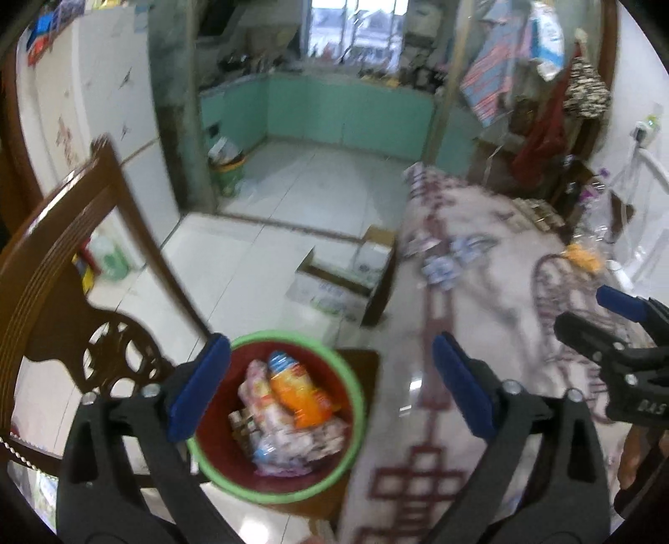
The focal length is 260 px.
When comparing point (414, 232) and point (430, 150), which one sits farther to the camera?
point (430, 150)

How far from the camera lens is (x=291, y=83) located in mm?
2047

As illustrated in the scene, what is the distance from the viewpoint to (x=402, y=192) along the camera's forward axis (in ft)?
6.477

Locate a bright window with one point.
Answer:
(356, 29)

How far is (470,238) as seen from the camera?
0.446 meters

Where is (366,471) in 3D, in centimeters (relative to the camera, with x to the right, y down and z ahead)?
(3.4, 21.3, 19.7)

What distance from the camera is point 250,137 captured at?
2.176 metres

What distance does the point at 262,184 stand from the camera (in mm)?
1876

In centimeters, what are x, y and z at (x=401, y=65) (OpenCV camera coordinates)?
(73.5, -212.1, 209.5)

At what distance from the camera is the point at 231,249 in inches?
54.68

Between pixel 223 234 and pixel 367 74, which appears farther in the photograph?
pixel 367 74

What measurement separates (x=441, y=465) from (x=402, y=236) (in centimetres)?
38.5

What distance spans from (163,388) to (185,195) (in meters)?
1.807

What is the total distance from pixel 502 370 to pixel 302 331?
0.920 metres

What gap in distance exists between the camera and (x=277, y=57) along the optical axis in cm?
222.9

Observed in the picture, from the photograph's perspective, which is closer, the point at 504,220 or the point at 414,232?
the point at 414,232

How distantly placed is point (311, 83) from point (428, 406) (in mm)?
2606

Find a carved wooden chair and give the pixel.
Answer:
[56,307]

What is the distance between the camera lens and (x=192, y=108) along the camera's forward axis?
106.8cm
